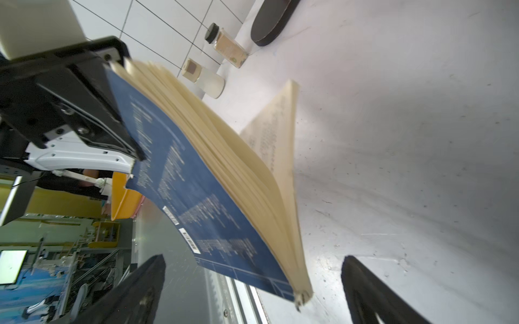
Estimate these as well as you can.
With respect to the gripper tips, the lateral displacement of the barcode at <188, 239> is 2.6 in left.
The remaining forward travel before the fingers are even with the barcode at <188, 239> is 2.7 in.
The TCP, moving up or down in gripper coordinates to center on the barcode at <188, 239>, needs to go 2.3 in down.
